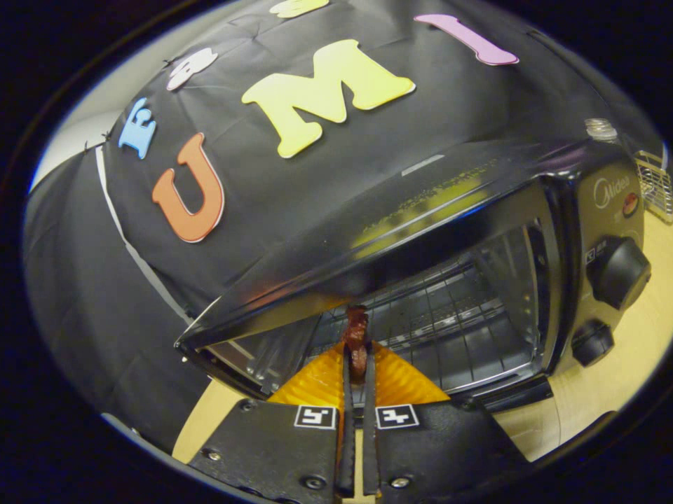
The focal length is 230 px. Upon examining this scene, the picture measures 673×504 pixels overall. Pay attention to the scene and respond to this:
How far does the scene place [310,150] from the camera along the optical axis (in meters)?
0.445

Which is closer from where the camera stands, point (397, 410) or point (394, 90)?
point (397, 410)

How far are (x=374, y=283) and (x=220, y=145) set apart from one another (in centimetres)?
59.8

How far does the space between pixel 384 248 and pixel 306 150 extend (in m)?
0.452

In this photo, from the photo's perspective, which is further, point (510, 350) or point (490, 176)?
point (510, 350)

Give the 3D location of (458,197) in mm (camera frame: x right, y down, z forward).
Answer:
(48, -26, 79)

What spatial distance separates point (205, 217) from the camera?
57.0 centimetres

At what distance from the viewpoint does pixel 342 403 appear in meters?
0.071

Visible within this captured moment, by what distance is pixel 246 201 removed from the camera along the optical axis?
0.521 m

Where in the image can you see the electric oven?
(465,280)

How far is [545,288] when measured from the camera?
0.074 meters

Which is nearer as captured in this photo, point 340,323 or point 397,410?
point 397,410

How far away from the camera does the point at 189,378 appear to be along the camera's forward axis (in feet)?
2.075

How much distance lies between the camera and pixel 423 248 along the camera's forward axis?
2.95 inches

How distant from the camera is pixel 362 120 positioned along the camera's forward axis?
1.300 ft

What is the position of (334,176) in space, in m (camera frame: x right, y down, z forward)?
(-0.007, -0.184, 0.457)

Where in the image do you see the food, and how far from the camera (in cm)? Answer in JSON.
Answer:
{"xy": [357, 339], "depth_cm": 12.2}

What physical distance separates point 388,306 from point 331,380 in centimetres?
22.1

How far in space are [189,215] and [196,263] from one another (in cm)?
18.5
